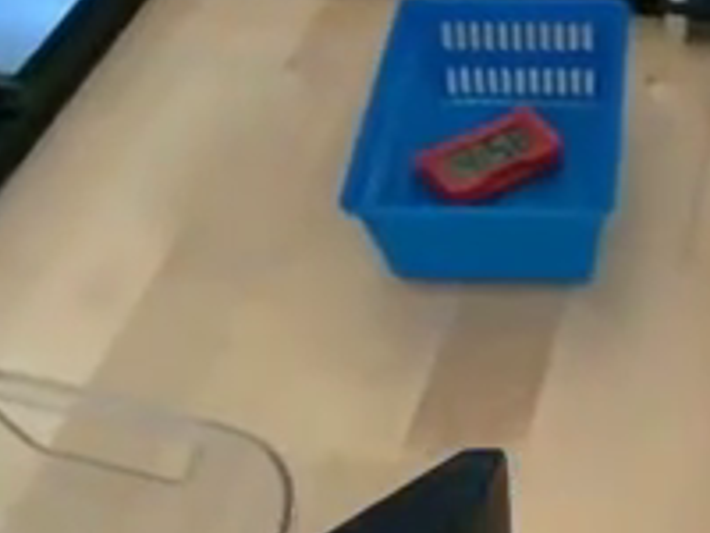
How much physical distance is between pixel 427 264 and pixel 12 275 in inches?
7.64

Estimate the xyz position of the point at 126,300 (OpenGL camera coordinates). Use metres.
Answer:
(-0.097, -0.016, -0.552)

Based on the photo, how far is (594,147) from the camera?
1.832 feet

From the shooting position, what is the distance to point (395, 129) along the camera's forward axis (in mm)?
551

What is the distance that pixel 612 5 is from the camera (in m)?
0.549

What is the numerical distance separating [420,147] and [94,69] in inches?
8.05

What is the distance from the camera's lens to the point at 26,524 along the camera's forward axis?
0.479 meters

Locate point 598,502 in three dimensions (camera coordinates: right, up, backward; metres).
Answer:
(0.092, -0.090, -0.430)

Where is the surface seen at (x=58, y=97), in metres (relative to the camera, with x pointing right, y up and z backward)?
(-0.146, 0.087, -0.652)

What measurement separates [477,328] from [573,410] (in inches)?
2.40

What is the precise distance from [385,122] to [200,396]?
14.5 centimetres

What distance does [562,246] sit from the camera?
1.593 feet

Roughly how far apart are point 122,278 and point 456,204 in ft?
0.504

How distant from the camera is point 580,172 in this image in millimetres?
553

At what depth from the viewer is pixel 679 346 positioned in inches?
18.62

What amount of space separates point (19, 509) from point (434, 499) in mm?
418

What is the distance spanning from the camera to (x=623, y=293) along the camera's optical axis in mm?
500

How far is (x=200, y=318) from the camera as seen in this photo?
0.537m
